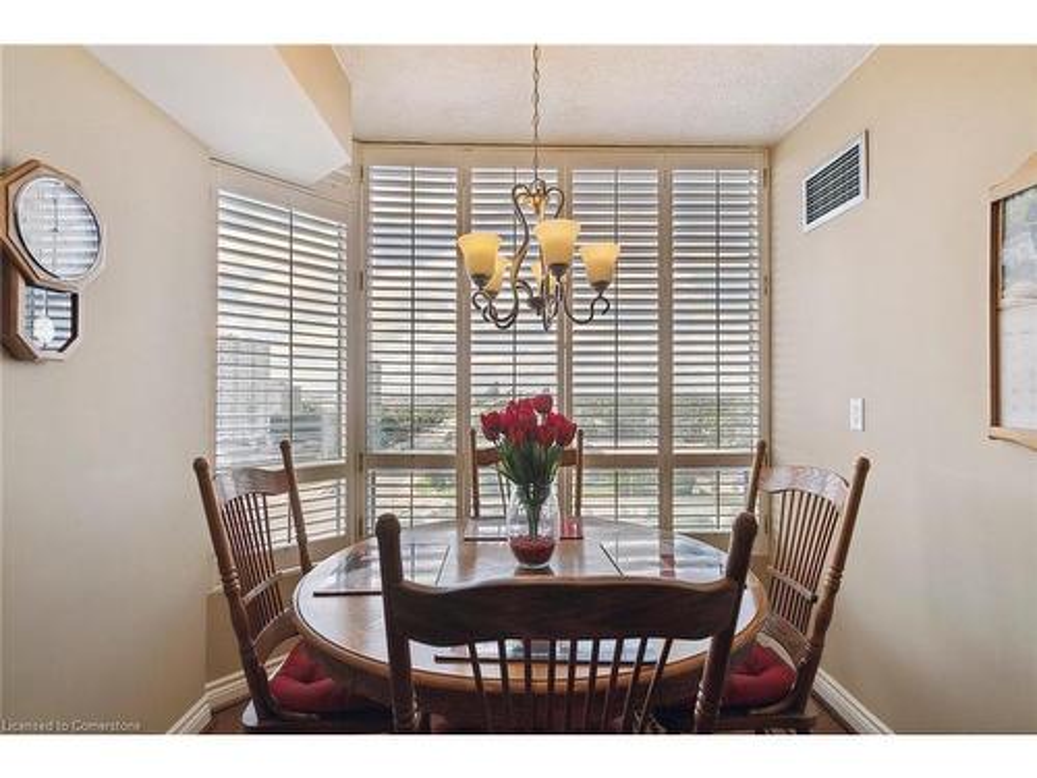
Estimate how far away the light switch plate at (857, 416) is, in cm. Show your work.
Edges: (856, 397), (856, 431)
Real size ≈ 12.8 cm
Size in pixels = 431 − 397 = 34 px
Focal length ≈ 620 px
Distance from the camera = focal length × real size ÷ size in pixels = 620 × 12.8 ÷ 34 = 233.4 cm
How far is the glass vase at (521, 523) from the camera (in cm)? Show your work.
Edges: (517, 486), (522, 568)
Real size ≈ 22.7 cm
Size in pixels = √((522 − 517)² + (568 − 486)²) = 82 px
Distance from the camera = focal length × real size ÷ size in pixels = 620 × 22.7 ÷ 82 = 171.6 cm
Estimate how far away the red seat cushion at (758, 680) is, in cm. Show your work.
Edges: (727, 677), (794, 677)
Real size ≈ 17.8 cm
Size in pixels = 794 − 727 = 67 px
Distance from the camera = focal length × real size ÷ size in pixels = 620 × 17.8 ÷ 67 = 164.7 cm
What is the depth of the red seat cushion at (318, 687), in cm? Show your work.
Edges: (291, 649), (363, 710)
Real size ≈ 24.1 cm
Size in pixels = √((363 − 291)² + (710 − 649)²) = 94 px
Distance from the camera = focal length × real size ÷ size in pixels = 620 × 24.1 ÷ 94 = 159.0 cm
